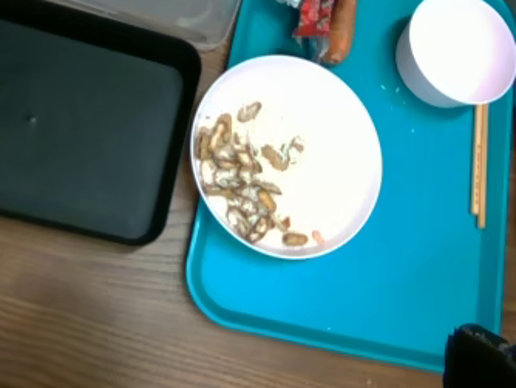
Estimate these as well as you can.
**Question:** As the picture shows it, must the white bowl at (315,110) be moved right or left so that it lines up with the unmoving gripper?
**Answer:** left

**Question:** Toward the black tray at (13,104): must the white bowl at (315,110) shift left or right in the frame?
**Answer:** left

